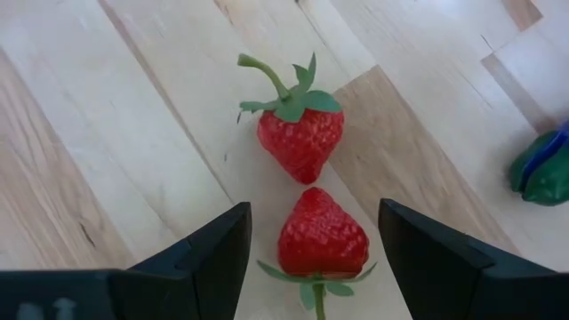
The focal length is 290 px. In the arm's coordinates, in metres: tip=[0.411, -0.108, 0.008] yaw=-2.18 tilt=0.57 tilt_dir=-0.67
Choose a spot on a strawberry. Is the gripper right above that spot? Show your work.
Strawberry: pixel (322, 233)
Spot straight below the gripper: (314, 213)
Error right in the picture ≈ 0.001 m
Error up in the picture ≈ -0.008 m
Picture right, in the arm's axes = (cos(yaw), sin(yaw)) = (cos(-2.18), sin(-2.18)) = (-0.572, -0.820)
Picture up, in the arm's axes = (-sin(yaw), cos(yaw)) = (0.820, -0.572)
Move = error right * picture right + error up * picture up = 0.001 * (-0.572, -0.820) + (-0.008) * (0.820, -0.572) = (-0.007, 0.004) m
Goal = tip + move = (0.411, -0.108) + (-0.007, 0.004) = (0.404, -0.104) m
Length of the move = sqrt((-0.007)^2 + 0.004^2) = 0.008 m
Lined up (within 0.02 m)? 0.008 < 0.02, so yes
